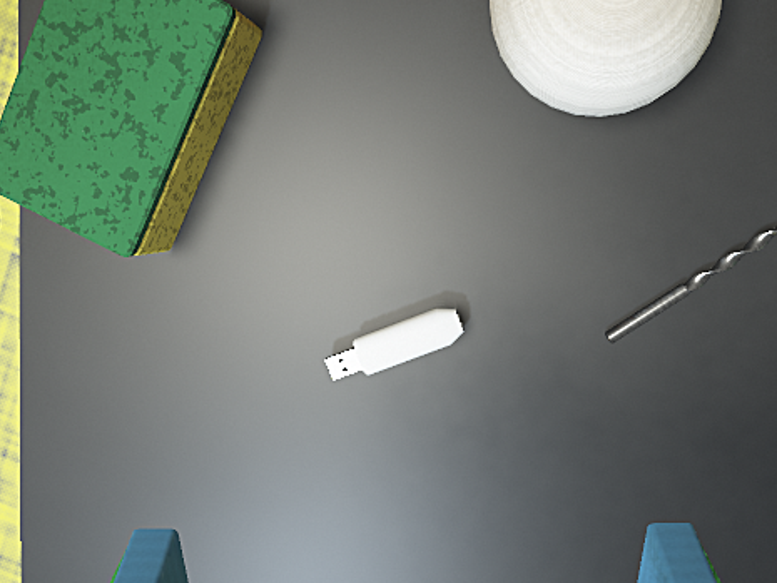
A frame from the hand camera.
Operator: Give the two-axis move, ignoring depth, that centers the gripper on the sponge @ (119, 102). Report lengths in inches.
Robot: left by 3.6 inches, up by 1.2 inches
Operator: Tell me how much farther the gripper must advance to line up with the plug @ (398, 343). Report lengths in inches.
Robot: 6.2 inches
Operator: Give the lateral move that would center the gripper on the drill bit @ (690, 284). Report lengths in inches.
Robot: right by 3.8 inches
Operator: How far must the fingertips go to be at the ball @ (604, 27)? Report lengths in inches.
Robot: 6.2 inches
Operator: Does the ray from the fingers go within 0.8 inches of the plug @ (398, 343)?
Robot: no
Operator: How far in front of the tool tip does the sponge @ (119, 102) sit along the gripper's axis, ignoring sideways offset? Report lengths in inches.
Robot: 6.7 inches
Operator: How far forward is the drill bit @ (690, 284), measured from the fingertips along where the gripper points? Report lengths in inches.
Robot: 6.4 inches
